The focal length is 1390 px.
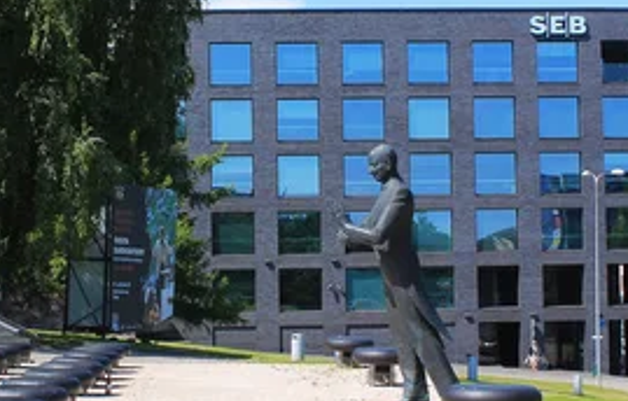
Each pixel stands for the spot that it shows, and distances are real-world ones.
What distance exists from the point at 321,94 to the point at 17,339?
38.4 meters

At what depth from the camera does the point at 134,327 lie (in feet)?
123

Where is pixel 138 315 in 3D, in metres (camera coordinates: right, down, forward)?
(-4.71, 3.11, 37.24)

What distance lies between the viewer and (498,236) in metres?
68.3

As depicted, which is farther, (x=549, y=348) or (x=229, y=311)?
(x=549, y=348)

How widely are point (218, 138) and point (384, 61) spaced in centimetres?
899

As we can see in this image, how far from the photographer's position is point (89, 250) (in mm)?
37363

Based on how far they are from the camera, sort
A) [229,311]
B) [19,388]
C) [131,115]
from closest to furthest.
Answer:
1. [19,388]
2. [131,115]
3. [229,311]

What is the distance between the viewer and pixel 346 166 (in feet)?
223

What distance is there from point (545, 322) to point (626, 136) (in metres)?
10.2

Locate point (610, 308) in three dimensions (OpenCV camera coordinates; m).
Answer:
(14.69, 5.38, 69.66)

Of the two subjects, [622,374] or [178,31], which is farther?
[622,374]

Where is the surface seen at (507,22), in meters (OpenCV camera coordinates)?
(9.55, -8.82, 68.74)

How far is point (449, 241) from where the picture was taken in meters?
67.8

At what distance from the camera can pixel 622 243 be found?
6941 cm

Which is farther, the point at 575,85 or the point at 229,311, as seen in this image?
the point at 575,85

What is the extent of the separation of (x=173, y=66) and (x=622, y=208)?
127ft

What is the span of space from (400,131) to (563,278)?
10894 mm

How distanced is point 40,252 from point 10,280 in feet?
21.3

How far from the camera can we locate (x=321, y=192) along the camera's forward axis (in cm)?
6770

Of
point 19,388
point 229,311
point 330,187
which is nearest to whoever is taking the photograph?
point 19,388

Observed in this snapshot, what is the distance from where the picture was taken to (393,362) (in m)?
26.2

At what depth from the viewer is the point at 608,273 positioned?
2765 inches
